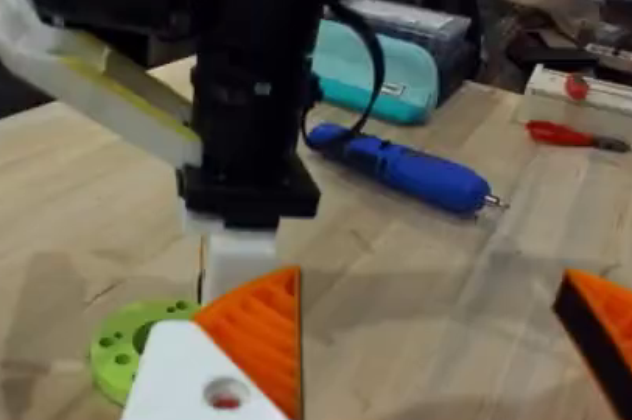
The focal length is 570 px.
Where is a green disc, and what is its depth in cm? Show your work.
Pixel: (122, 336)
Opposite edges: (96, 385), (162, 300)
Size in the image = √((162 - 96)² + (385 - 300)²) = 108 px
Real size ≈ 7.3 cm
Distance from the camera = focal length · real size / size in the image = 570 · 7.3 / 108 = 38.5 cm
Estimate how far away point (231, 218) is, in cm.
28.1
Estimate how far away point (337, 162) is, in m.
0.644
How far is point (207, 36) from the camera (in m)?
0.243
